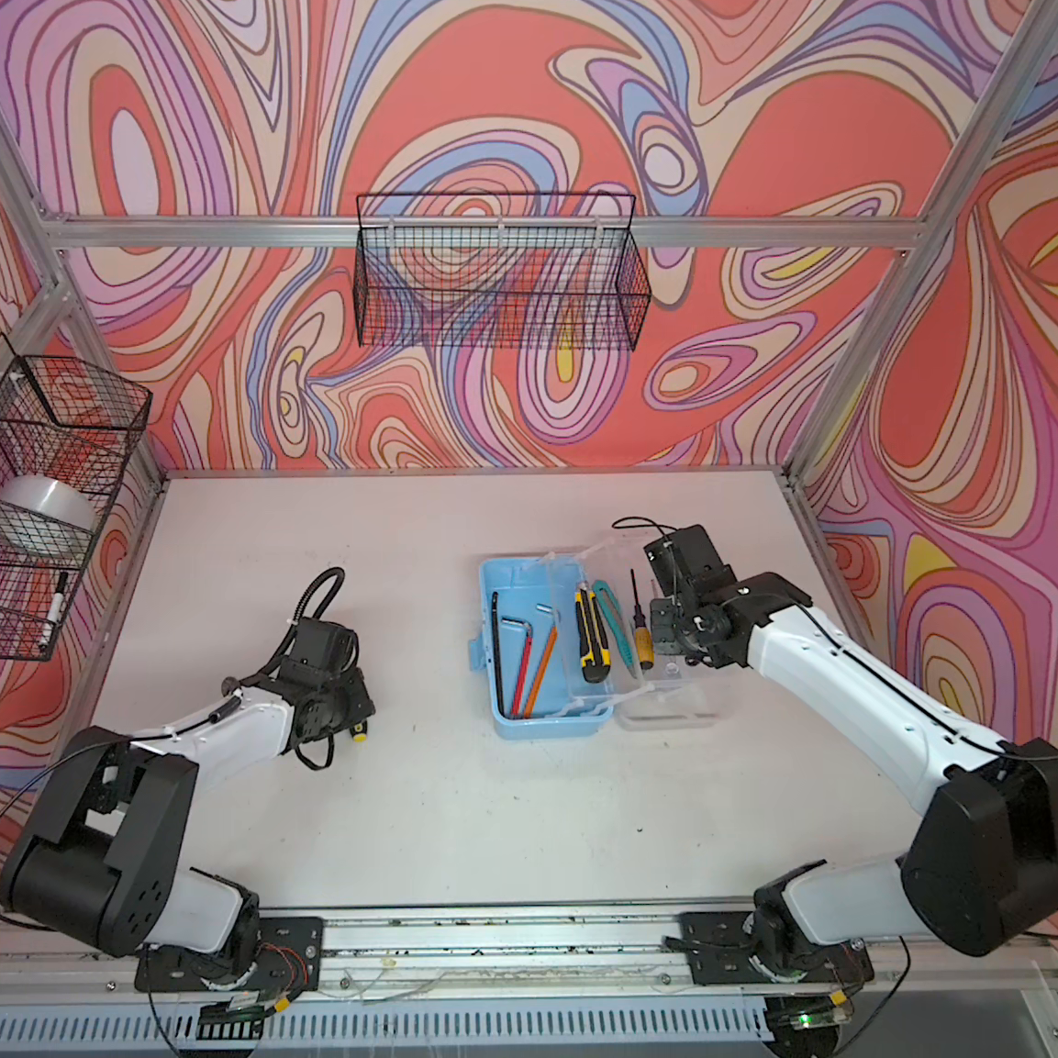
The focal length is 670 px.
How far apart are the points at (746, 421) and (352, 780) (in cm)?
91.3
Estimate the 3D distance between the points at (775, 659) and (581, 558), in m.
0.449
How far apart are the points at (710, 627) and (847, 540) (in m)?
0.686
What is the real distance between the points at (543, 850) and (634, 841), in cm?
11.3
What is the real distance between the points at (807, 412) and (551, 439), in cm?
45.5
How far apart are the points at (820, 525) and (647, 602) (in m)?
0.519
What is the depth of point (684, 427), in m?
1.220
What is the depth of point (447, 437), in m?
1.231
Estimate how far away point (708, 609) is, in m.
0.614
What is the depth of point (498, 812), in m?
0.851
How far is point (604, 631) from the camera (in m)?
0.925
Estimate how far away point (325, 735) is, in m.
0.843
